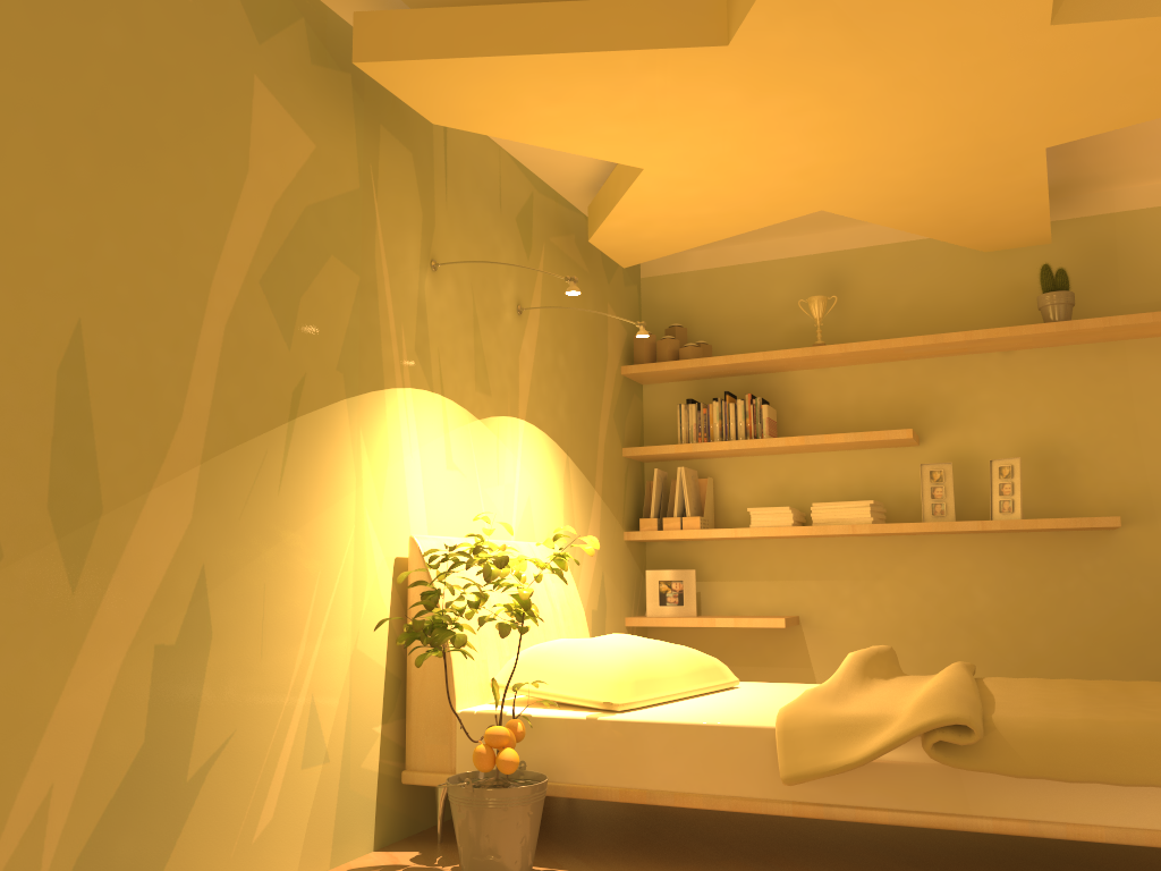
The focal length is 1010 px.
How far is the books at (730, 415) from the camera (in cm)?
477.1
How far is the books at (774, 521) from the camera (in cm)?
462.7
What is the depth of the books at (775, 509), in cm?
463.0
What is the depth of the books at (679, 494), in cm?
481.3
